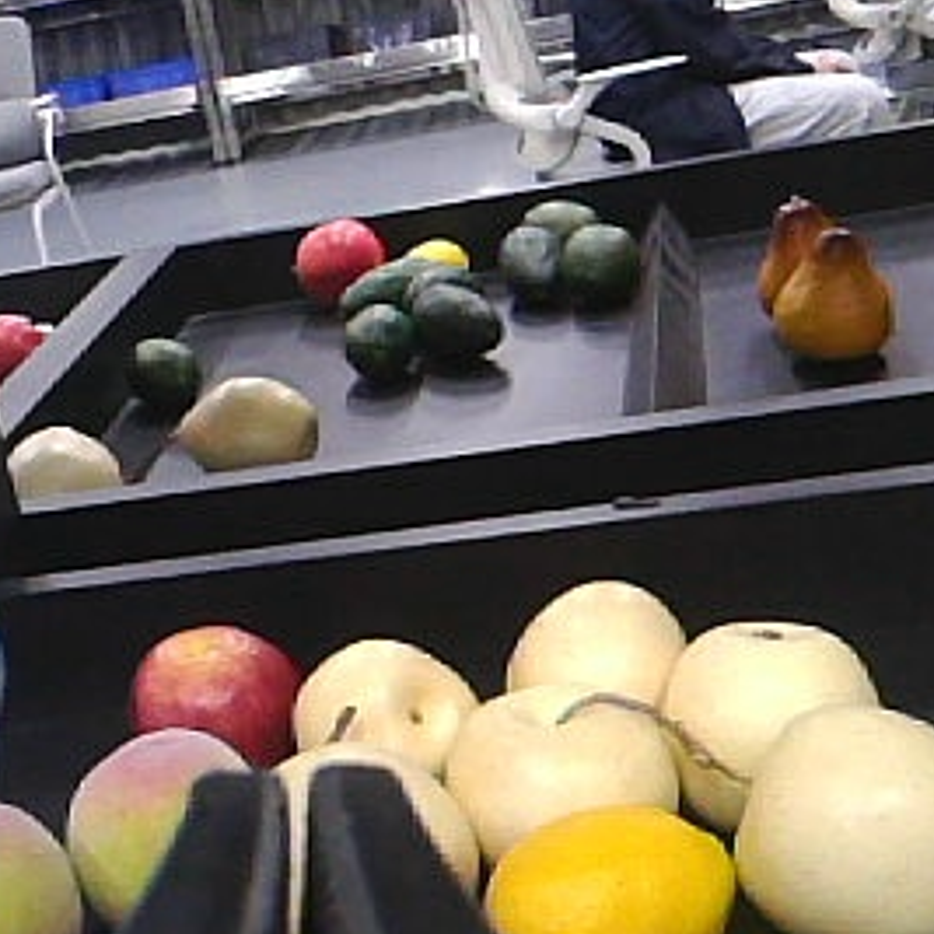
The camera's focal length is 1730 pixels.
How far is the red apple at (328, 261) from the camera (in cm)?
157.1
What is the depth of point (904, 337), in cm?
118.1
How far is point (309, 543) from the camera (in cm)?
84.4
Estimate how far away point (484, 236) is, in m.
1.572
